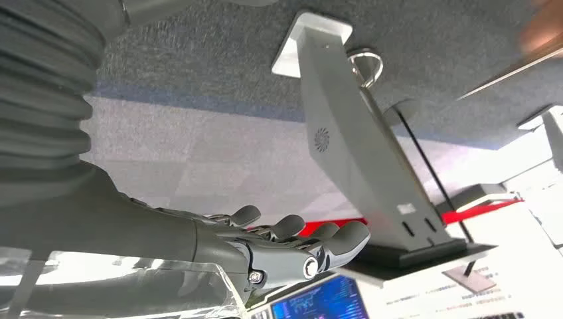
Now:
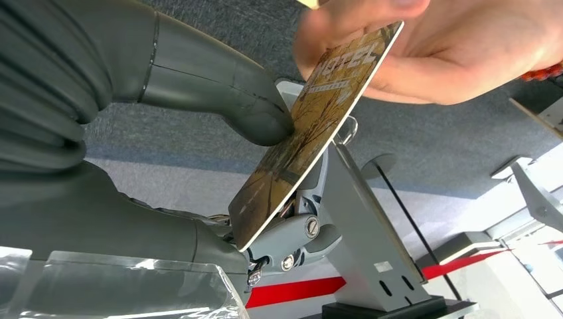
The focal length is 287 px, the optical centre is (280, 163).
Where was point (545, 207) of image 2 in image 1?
out of view
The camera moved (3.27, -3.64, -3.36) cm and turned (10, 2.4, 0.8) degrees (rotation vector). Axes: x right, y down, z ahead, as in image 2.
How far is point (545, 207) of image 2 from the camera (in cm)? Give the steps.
Match in image 1: out of view, so can't triangulate
Estimated depth ~ 275.0 cm
